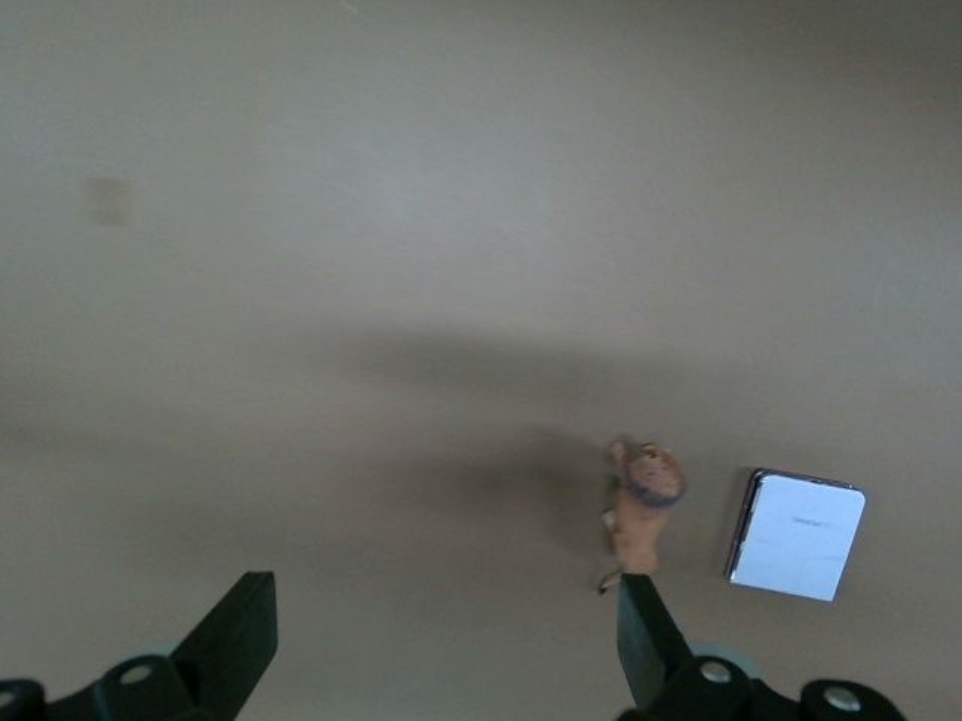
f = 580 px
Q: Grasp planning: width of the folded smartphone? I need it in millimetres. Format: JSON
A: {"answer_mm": 81}
